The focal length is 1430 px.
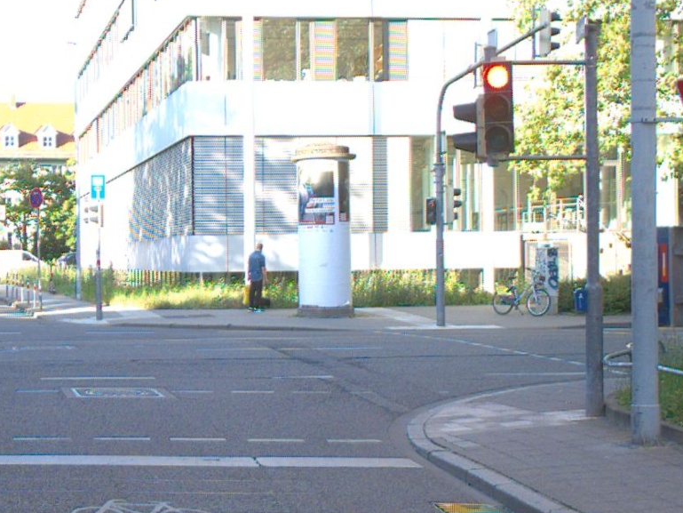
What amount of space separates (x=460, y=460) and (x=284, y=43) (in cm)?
4228

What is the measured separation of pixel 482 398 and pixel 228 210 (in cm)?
3159

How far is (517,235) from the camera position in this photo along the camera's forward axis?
49.5 m

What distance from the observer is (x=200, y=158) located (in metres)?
46.9

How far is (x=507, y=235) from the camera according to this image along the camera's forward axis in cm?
4949

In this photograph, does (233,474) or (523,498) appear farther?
(233,474)

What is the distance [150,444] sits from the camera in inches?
476

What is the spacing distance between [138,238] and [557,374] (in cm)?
4399

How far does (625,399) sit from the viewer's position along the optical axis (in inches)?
543

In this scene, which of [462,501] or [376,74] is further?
[376,74]

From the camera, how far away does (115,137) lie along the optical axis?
2804 inches

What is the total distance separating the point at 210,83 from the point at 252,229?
20.0 feet

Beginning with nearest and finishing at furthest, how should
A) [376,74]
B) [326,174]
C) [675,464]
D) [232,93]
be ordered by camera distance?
1. [675,464]
2. [326,174]
3. [232,93]
4. [376,74]

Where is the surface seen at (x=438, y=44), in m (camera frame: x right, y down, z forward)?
(3.20, -6.78, 49.07)

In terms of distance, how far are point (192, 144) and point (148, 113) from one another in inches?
472

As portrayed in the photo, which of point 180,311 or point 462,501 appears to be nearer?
point 462,501

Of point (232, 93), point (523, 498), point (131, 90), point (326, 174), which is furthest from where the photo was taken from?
point (131, 90)

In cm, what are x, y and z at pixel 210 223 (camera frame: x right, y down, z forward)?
(-432, -102, 4701)

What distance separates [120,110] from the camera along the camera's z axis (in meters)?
68.8

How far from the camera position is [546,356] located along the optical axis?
22.6 m

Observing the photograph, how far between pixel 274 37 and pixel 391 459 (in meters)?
41.9

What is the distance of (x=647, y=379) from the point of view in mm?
11728

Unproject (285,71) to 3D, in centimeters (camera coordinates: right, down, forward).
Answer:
(-204, -641, 5234)
